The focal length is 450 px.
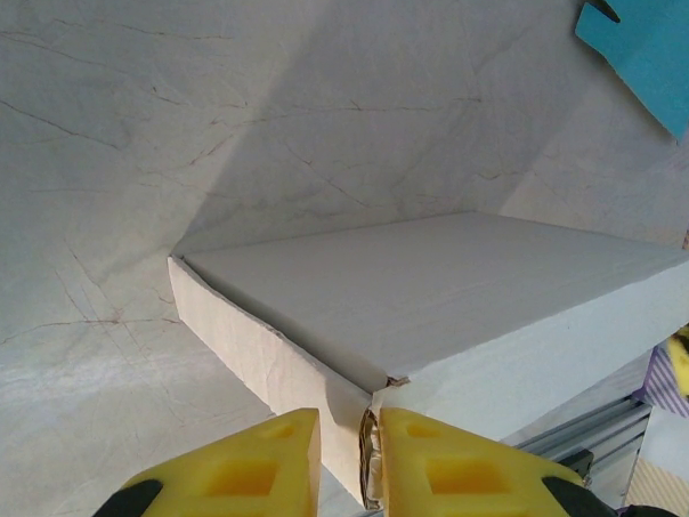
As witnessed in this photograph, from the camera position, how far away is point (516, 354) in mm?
120

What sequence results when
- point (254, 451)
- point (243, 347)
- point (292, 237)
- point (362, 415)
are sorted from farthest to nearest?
point (292, 237)
point (243, 347)
point (362, 415)
point (254, 451)

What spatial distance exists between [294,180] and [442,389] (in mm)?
135

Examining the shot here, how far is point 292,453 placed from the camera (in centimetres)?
7.0

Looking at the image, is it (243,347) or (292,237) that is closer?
(243,347)

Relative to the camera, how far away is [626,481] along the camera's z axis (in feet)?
2.250

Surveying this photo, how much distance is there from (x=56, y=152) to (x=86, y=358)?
0.257ft

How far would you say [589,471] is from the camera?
0.547 metres

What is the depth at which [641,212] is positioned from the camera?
47.7 cm

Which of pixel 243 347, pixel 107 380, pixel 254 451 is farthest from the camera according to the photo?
pixel 107 380

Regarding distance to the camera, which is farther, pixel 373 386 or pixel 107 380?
pixel 107 380

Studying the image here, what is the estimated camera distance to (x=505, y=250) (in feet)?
0.629

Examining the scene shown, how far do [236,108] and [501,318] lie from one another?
13.5 cm

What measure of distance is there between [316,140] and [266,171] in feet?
0.099

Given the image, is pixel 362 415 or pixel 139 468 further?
pixel 139 468

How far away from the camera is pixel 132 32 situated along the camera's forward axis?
15.9 centimetres

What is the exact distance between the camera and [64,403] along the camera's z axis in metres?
0.172

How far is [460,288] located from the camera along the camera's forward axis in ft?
0.481

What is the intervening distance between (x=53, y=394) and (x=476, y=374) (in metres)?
0.157

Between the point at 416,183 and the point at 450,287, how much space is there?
126 millimetres

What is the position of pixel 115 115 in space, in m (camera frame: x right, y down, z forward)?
(-0.083, -0.052, 0.161)

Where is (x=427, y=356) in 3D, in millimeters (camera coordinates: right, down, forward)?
(19, 23, 103)

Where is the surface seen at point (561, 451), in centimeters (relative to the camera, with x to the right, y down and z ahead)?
(24.2, 21.4, 49.1)
